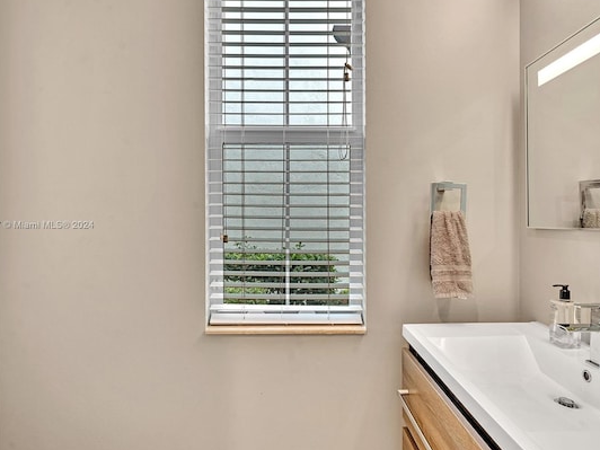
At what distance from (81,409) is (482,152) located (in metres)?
1.82

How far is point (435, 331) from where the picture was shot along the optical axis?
147 cm

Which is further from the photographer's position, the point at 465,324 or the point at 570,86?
the point at 465,324

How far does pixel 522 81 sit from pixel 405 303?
3.11 ft

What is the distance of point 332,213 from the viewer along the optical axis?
172 cm

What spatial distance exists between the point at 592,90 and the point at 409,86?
0.61m

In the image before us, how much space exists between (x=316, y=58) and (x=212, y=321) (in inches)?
43.7

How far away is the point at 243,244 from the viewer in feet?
5.66

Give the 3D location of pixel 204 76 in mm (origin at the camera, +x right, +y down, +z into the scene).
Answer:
(-361, -565, 1649)

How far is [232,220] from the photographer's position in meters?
1.72

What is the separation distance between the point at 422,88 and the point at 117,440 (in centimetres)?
177

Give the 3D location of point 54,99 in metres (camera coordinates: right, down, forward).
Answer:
(-0.92, -0.47, 1.65)

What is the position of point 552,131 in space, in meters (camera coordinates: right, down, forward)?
(0.83, -0.31, 1.39)

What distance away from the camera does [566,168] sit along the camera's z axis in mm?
1321

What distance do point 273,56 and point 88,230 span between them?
98 cm

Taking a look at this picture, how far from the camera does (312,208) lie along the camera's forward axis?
67.4 inches

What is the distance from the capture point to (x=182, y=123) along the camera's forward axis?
1.65 m

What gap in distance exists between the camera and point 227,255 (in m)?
1.74

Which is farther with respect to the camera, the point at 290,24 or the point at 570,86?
the point at 290,24

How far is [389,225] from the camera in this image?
1635mm
